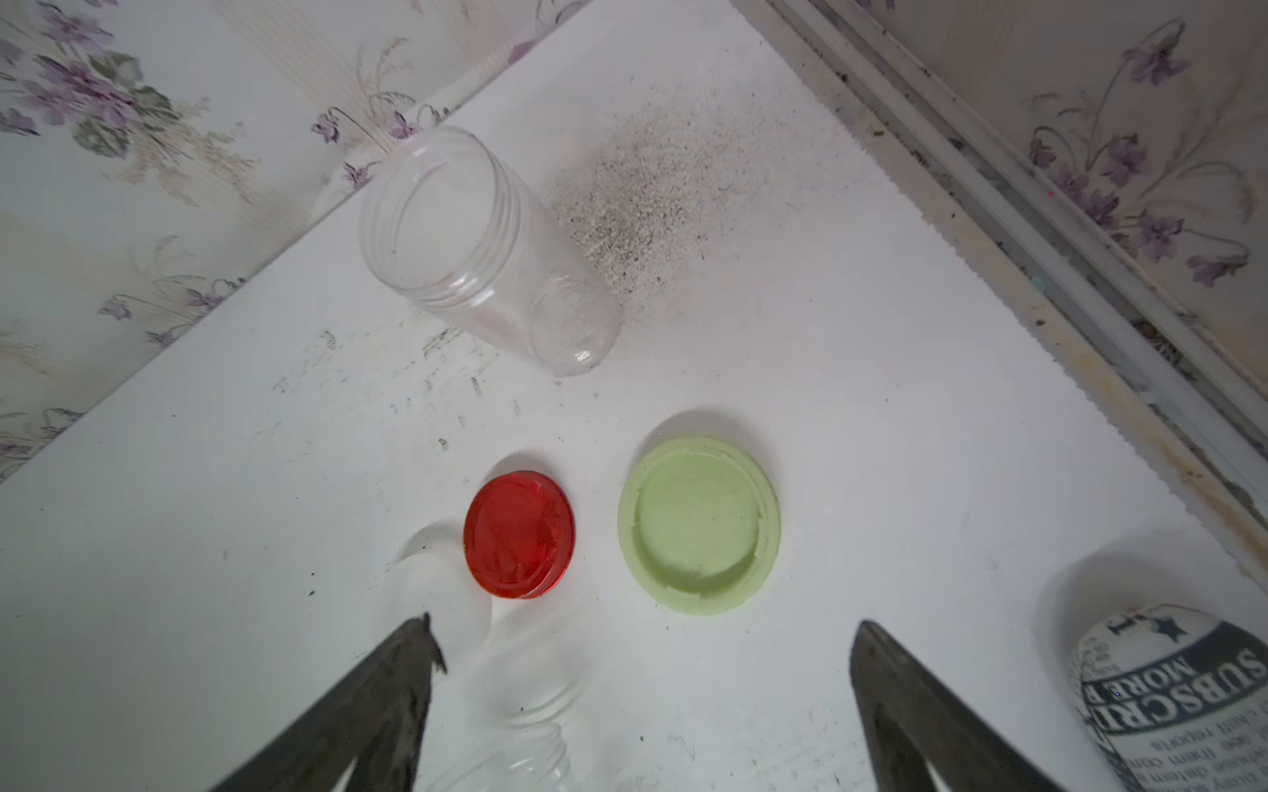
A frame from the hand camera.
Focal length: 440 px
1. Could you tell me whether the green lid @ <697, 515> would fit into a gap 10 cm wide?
yes
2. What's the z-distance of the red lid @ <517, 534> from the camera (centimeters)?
approximately 24.2 cm
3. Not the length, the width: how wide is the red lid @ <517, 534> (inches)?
approximately 2.5 in
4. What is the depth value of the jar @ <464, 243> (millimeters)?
approximately 161 mm
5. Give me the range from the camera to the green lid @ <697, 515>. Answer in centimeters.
approximately 22.5 cm
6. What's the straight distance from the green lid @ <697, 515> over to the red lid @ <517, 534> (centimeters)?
approximately 9.8 cm
